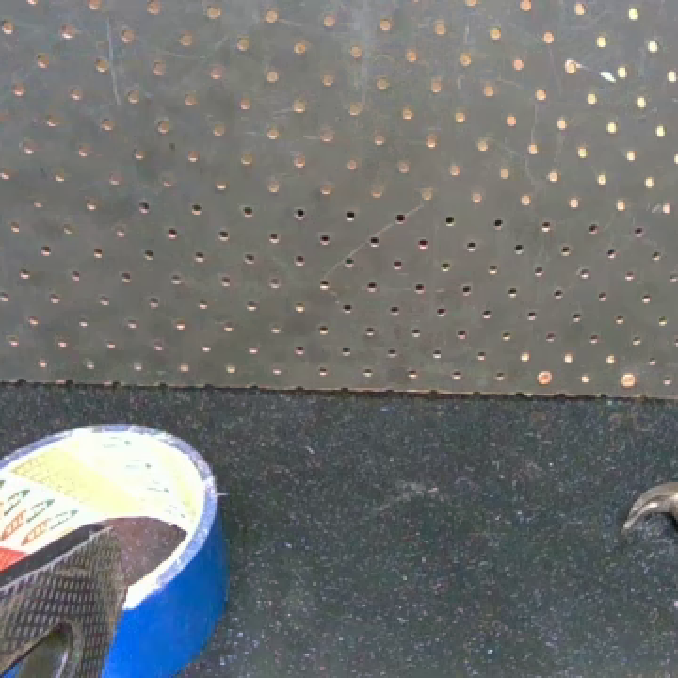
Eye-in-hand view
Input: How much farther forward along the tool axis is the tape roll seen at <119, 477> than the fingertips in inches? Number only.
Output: 4.0
